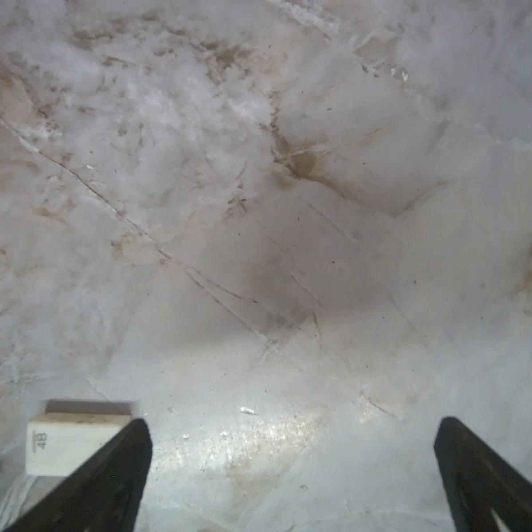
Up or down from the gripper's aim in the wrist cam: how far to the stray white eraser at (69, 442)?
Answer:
4cm down
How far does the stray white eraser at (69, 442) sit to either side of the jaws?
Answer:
11cm left
